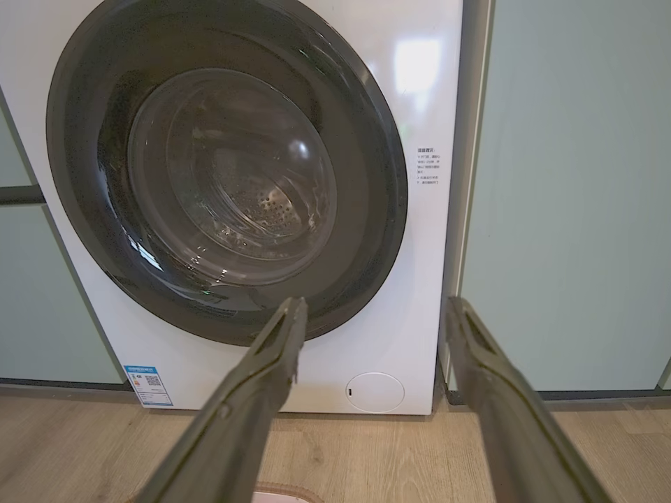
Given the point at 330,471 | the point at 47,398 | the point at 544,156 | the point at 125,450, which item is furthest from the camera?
the point at 47,398

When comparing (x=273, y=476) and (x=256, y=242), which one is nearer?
(x=256, y=242)

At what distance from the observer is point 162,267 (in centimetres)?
56.9

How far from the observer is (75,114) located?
46.4 centimetres

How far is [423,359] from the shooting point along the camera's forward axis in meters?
0.607

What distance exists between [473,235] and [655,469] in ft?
1.827

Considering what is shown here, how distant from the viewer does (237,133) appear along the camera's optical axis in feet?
1.603

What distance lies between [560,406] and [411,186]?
61.1 centimetres

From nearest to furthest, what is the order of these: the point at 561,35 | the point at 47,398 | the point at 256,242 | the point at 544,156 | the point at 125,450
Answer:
the point at 561,35 < the point at 544,156 < the point at 256,242 < the point at 125,450 < the point at 47,398

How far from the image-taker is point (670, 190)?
453mm

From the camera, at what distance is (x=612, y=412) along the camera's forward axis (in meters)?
0.660

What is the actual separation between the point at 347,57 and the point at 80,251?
516 mm

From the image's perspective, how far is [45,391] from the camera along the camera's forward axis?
0.872 m

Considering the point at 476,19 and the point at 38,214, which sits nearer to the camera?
the point at 476,19

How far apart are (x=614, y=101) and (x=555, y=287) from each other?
0.288 meters

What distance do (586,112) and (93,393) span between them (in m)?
1.129

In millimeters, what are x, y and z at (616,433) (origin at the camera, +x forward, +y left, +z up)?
(617, -560, -366)

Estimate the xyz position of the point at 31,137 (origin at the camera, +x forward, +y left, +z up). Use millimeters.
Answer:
(508, 428, 161)

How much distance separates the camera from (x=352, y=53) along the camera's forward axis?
39.3cm

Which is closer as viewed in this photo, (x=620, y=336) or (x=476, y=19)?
(x=476, y=19)

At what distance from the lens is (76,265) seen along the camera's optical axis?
1.980 feet

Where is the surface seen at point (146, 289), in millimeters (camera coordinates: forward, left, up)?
(572, 298, -61)

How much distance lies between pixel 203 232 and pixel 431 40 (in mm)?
427
